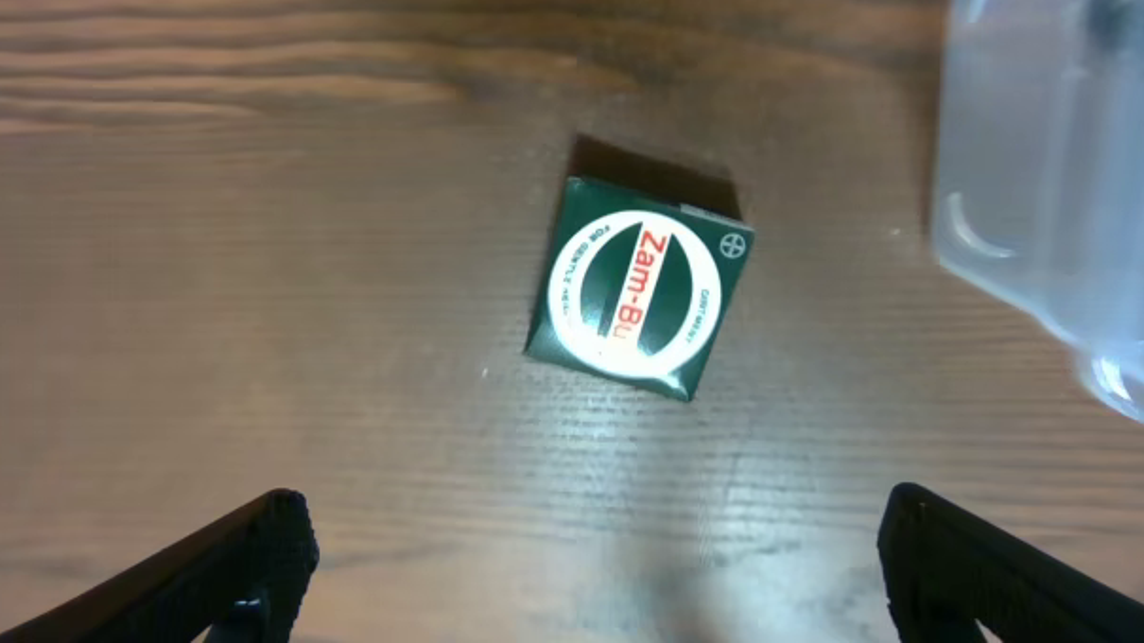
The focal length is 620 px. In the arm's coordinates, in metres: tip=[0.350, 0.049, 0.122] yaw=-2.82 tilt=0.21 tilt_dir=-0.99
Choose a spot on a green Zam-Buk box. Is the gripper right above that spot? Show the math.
Green Zam-Buk box: at (649, 256)
Where the gripper would land: (597, 324)
Gap right in the picture ≈ 0.016 m
Gap up in the picture ≈ 0.023 m
Picture right, in the arm's axes = (cos(yaw), sin(yaw)) = (cos(-2.82), sin(-2.82)) = (-0.949, -0.316)
Picture up, in the arm's axes = (-sin(yaw), cos(yaw)) = (0.316, -0.949)
Move = gap right · picture right + gap up · picture up = 0.016 · (-0.949, -0.316) + 0.023 · (0.316, -0.949) = (-0.008, -0.027) m
Goal = tip + move = (0.350, 0.049) + (-0.008, -0.027) = (0.342, 0.022) m
Length of the move = √((-0.008)² + (-0.027)²) = 0.028 m
Lined up (within 0.02 m)? 0.028 ≥ 0.02, so no
